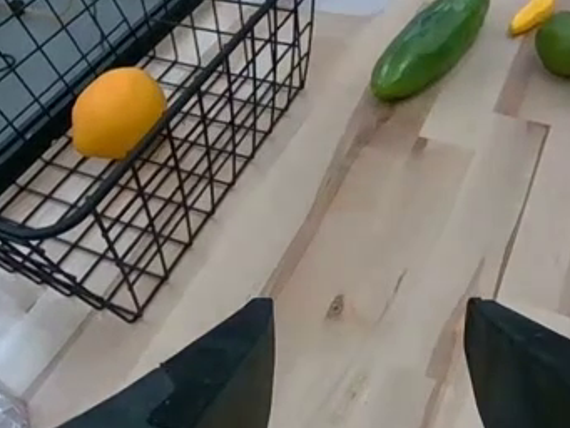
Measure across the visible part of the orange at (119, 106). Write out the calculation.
True span ≈ 7.3 cm
Endpoints: (77, 149), (149, 77)
Span in pixels = √((149 - 77)² + (149 - 77)²) = 102 px
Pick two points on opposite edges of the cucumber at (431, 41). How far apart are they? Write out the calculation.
True span ≈ 4.9 cm
Endpoints: (409, 21), (455, 63)
Span in pixels = √((455 - 409)² + (63 - 21)²) = 62 px
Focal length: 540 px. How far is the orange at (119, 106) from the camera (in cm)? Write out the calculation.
Depth = focal length · true span / span in pixels = 540 · 7.3 / 102 = 38.6 cm
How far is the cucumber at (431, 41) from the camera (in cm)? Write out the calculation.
Depth = focal length · true span / span in pixels = 540 · 4.9 / 62 = 42.7 cm
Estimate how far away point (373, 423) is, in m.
0.279
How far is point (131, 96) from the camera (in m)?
0.387
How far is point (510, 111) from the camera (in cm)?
41.3
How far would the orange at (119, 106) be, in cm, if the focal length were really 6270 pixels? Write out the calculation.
Depth = focal length · true span / span in pixels = 6270 · 7.3 / 102 = 448.7 cm
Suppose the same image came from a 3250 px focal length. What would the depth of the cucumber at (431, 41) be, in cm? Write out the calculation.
Depth = focal length · true span / span in pixels = 3250 · 4.9 / 62 = 256.9 cm
